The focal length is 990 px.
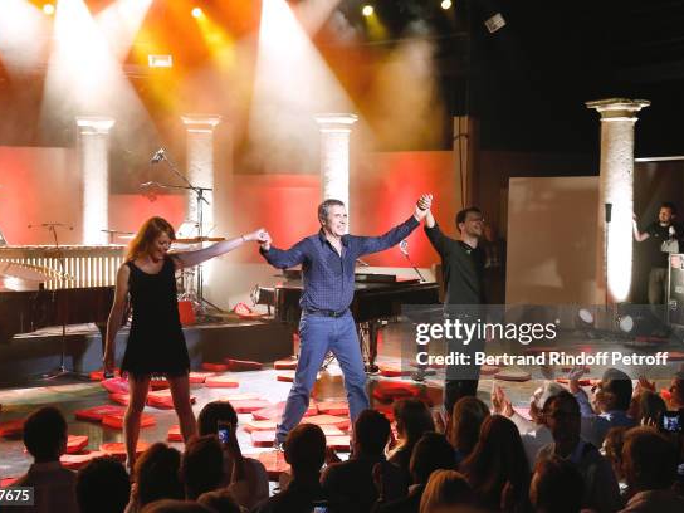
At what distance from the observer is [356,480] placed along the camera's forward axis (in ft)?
13.6

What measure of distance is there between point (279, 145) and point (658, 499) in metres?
13.0

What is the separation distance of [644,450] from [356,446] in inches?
47.9

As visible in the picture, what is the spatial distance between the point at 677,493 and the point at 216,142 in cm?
1231

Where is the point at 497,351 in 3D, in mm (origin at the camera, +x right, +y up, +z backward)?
(1863, -1139, -11926)

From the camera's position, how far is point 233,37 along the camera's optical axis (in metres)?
15.8

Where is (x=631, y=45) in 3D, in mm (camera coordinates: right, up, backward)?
(4137, 3007, -14207)

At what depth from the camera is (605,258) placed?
1314 cm

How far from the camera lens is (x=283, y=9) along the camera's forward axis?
50.5ft

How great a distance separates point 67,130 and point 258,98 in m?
3.06

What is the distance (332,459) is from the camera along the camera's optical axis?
4586 mm

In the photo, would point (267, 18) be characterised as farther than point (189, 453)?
Yes

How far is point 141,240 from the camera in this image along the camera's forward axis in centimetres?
601

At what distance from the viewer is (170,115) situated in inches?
630

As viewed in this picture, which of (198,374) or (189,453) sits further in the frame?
(198,374)

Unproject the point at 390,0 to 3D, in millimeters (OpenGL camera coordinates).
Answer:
(758, 4005, -15540)

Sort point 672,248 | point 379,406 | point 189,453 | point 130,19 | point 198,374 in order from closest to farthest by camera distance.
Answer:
point 189,453, point 379,406, point 198,374, point 672,248, point 130,19

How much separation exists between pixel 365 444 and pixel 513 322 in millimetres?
9607

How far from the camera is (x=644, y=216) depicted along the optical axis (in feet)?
48.6

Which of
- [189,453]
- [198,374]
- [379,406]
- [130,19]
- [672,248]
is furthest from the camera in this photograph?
[130,19]

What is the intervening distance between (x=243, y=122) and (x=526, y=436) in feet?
38.5

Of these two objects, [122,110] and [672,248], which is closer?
[672,248]

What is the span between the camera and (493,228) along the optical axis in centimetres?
1585
